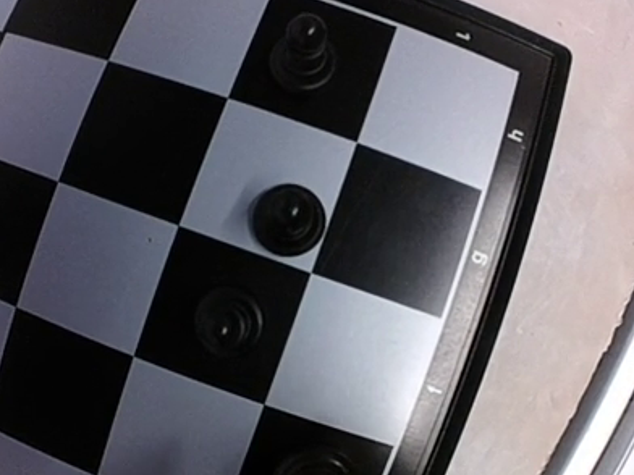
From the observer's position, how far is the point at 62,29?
0.127 metres

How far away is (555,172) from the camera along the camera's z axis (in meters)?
0.150

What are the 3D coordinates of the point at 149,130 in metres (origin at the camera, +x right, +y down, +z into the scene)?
(-0.039, -0.025, 0.127)

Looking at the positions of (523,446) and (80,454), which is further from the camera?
(523,446)

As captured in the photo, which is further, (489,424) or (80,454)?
(489,424)

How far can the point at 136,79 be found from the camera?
5.03 inches

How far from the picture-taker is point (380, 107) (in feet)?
0.429

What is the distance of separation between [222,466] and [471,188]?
0.284ft

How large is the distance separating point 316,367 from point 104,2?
10.3 centimetres

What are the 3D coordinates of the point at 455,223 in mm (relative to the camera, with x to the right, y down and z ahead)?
(32, -3, 130)

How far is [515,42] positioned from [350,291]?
0.076 meters

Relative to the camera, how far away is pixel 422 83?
13.2 centimetres

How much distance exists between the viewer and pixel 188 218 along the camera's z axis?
0.126 metres

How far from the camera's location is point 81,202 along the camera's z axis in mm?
125

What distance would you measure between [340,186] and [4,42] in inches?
3.70

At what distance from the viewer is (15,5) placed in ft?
0.417

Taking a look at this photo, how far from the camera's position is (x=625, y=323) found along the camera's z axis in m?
0.149

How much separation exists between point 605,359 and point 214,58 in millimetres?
133

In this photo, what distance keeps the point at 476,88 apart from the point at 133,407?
0.364 feet

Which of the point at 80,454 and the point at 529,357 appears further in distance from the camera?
the point at 529,357

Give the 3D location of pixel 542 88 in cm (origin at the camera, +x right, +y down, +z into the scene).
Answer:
(5.7, -3.8, 13.4)
